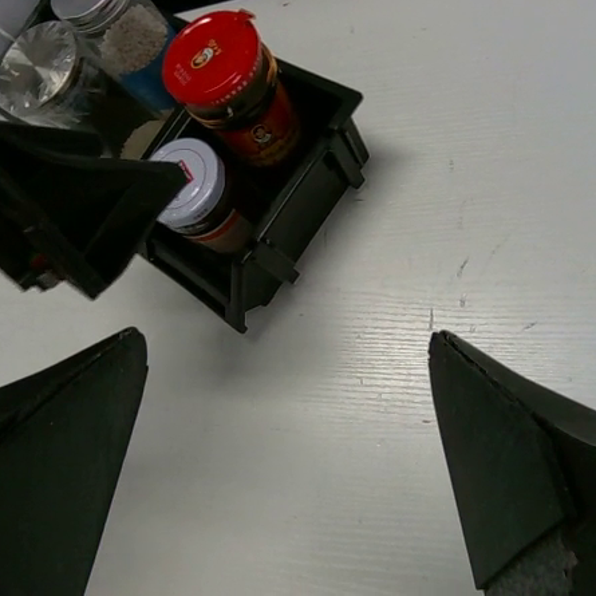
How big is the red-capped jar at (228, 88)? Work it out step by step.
Real size ≈ 10.7 cm
Edge pixels: (194, 21), (269, 167)
Apparent size = √((269 − 194)² + (167 − 21)²) = 164 px
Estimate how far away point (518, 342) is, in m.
0.340
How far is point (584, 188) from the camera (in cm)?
35.5
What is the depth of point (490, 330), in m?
0.349
